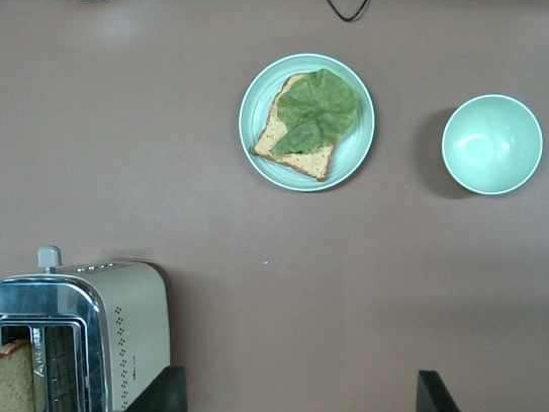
Which has the lower depth value, the light blue plate at (x=351, y=150) or the toaster?
the toaster
I'd like to know the width of the light blue plate at (x=351, y=150). Answer in inches.
about 7.9 inches
how far is it the toaster at (x=93, y=320) to the light blue plate at (x=351, y=150)
Answer in inches.
about 15.9 inches
